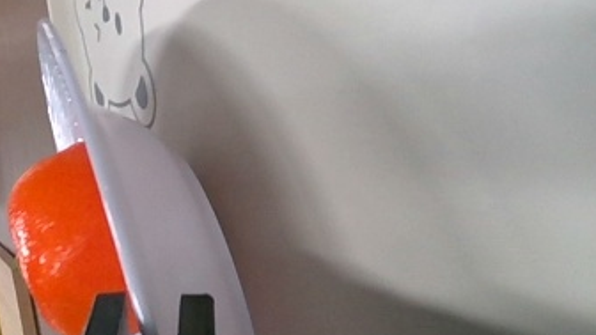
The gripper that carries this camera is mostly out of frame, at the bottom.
Q: Tell the distance of the fingers tips to the plate at 167,236. I need it in inches.
A: Around 1.0 inches
Q: How far forward along the tool axis does the orange at 57,215 sit relative to the gripper's fingertips, in inches?
A: Around 2.2 inches
Q: My camera shows the orange at 57,215; should I move up or down in this frame to point straight at it?
A: Up
Q: Does the end effector need a leftward or rightward shift to align with the orange at 57,215?
A: Left
